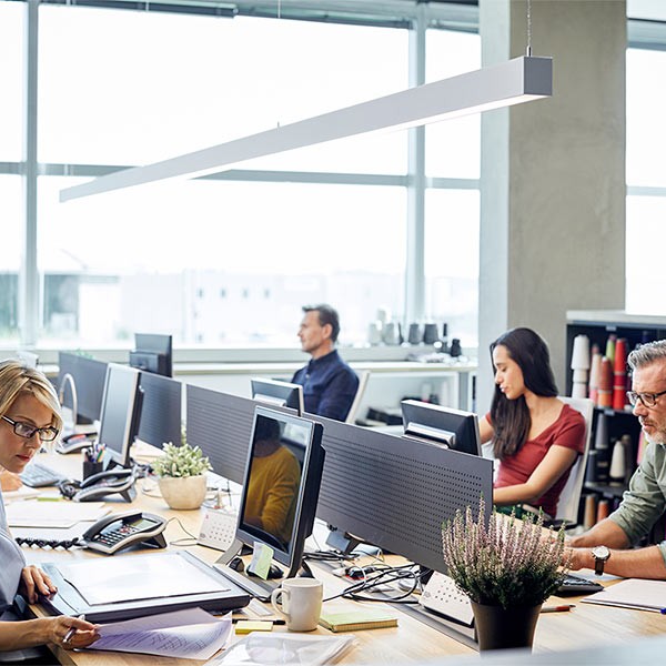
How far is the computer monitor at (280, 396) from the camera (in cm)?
369.3
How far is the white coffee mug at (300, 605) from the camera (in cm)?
206.2
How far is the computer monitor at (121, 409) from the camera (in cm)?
384.8
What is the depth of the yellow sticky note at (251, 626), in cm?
208.2
